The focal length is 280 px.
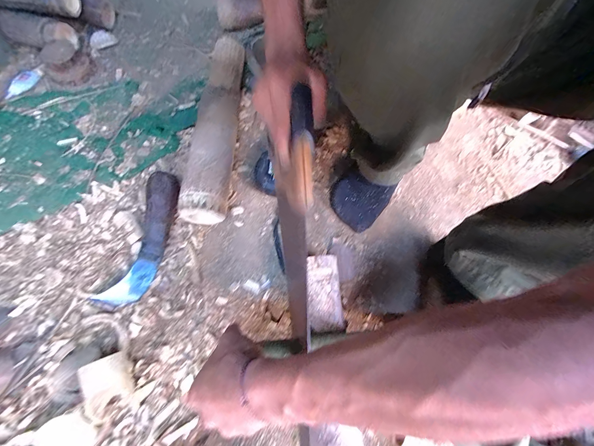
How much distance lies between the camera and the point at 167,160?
50.6 cm

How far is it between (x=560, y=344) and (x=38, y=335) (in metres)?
0.562

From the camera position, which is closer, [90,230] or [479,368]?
[479,368]

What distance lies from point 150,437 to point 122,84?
63.7 centimetres

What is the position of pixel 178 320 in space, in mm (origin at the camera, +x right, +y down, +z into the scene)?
(-178, 147, 414)

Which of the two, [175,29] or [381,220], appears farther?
[175,29]

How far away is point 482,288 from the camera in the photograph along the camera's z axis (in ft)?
1.074

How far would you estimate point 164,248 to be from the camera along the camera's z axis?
444 mm

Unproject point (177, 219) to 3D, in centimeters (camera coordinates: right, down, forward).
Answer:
(-20.4, -0.6, 47.0)

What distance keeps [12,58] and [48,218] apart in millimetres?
404

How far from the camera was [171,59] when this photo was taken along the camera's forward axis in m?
0.617

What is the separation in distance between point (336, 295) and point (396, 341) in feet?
0.699

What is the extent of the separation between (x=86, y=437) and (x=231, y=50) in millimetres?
638

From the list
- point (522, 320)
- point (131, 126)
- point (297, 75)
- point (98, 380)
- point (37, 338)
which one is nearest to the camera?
point (522, 320)

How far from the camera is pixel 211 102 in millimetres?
479

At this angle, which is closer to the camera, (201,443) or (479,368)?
(479,368)

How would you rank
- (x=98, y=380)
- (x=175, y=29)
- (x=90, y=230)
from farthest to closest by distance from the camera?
(x=175, y=29) → (x=90, y=230) → (x=98, y=380)

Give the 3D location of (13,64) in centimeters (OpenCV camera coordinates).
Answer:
(-60.1, -33.5, 58.3)

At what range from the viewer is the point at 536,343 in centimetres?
12.1

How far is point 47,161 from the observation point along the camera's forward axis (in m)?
0.490

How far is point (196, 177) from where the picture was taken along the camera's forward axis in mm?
422

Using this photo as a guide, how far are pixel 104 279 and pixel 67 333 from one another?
3.28 inches

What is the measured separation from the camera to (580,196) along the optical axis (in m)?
0.241
